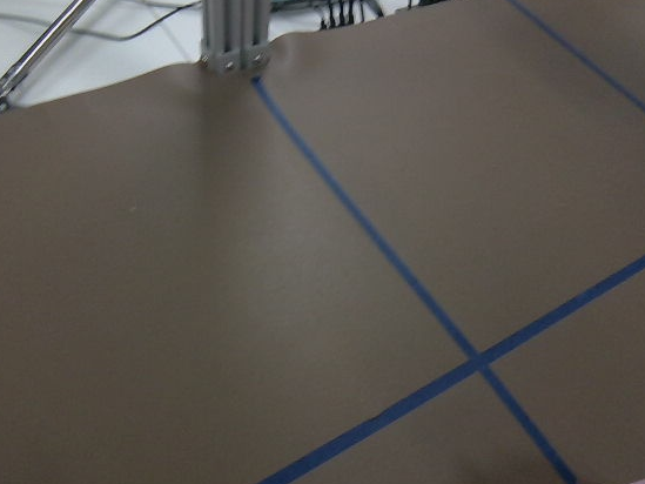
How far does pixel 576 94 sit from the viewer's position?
595 mm

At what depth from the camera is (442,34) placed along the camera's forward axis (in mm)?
610

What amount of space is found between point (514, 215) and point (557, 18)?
306 millimetres

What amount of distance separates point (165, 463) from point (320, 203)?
0.24 meters

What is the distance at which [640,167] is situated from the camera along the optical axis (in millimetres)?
558

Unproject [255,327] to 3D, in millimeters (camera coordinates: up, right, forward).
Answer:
(-65, -51, 411)

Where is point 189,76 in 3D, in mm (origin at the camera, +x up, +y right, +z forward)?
(158, -127, 521)

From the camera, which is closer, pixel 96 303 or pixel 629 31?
pixel 96 303

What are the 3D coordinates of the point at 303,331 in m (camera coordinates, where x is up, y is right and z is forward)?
(-0.069, -0.014, 0.415)

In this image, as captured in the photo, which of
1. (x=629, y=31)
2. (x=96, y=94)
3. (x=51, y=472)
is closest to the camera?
(x=51, y=472)

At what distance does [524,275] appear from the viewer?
0.47 m

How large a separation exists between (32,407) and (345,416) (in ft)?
0.70

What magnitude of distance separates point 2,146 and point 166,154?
0.13 meters

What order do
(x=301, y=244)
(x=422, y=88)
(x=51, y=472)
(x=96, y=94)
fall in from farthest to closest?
(x=422, y=88) > (x=96, y=94) > (x=301, y=244) > (x=51, y=472)

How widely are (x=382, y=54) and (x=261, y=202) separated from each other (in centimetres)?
23.0

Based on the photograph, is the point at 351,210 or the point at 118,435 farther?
the point at 351,210

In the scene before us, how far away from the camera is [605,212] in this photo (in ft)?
1.71

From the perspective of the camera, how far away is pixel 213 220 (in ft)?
1.47

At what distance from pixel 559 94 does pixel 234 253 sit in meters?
0.40

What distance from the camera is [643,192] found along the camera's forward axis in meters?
0.54

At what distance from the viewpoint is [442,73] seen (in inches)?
22.79

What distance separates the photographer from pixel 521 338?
1.452ft

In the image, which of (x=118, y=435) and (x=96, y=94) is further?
(x=96, y=94)
